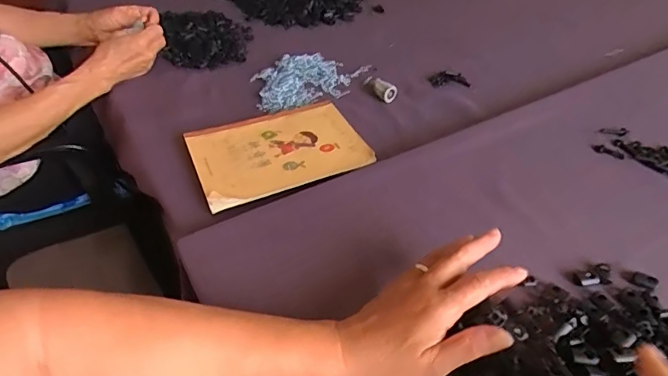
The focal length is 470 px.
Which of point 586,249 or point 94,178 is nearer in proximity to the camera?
point 586,249

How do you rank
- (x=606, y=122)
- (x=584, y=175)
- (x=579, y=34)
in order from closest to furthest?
1. (x=584, y=175)
2. (x=606, y=122)
3. (x=579, y=34)

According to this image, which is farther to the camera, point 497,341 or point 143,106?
point 143,106

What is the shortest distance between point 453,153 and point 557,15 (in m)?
0.66

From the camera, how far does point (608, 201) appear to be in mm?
530

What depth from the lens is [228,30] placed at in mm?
853

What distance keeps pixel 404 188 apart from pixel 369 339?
0.717 ft

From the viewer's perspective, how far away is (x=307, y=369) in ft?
1.10

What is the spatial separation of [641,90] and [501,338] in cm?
59.0

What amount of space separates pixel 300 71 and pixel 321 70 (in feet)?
0.11

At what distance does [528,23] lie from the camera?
1.00 meters

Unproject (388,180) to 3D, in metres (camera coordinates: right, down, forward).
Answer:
(0.062, -0.009, 0.537)

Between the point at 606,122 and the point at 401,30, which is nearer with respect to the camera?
the point at 606,122

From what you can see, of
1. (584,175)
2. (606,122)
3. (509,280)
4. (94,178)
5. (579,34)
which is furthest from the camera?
(579,34)

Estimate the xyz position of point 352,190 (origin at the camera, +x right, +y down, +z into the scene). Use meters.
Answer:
(0.021, 0.003, 0.529)

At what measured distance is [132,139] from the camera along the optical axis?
2.102ft

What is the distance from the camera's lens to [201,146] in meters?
0.60

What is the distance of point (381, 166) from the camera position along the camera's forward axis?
1.866 ft

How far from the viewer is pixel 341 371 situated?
1.106 ft

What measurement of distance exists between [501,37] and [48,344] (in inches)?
37.11

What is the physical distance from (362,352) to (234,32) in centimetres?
68.5

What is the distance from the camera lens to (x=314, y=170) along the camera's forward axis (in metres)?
0.58

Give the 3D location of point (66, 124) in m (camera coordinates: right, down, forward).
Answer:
(-0.404, -0.096, 0.709)
